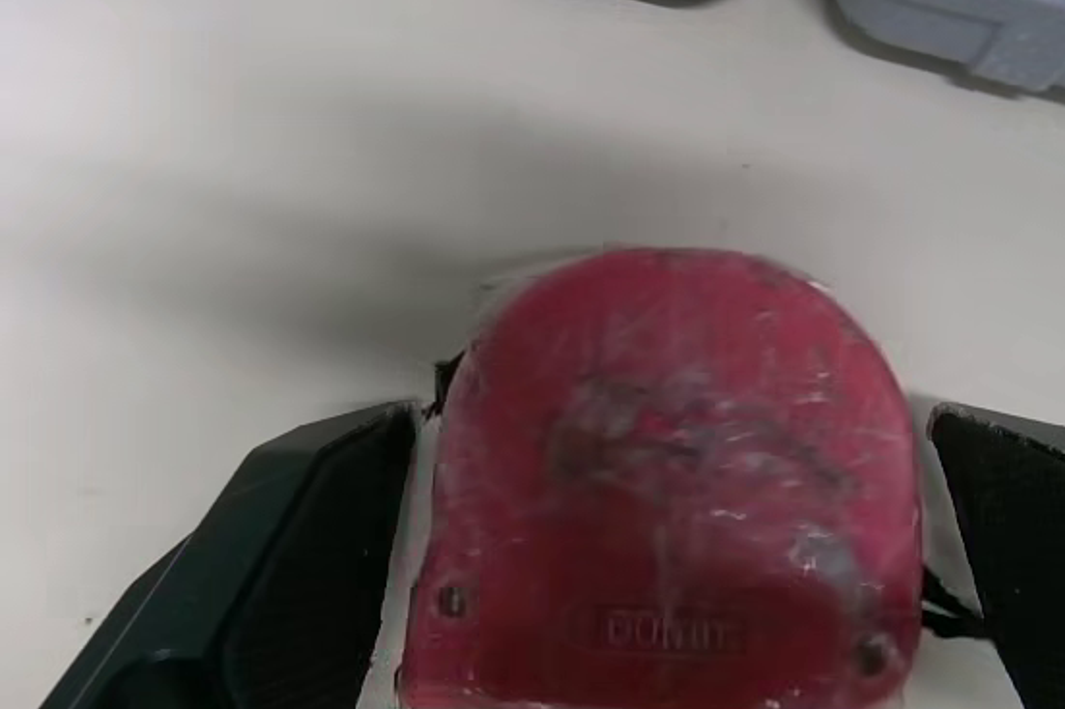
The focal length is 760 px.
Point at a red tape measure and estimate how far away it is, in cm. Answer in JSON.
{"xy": [671, 489], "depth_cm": 8.0}
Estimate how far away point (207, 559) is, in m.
0.062
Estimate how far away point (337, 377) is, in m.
0.105
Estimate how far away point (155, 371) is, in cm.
10.5
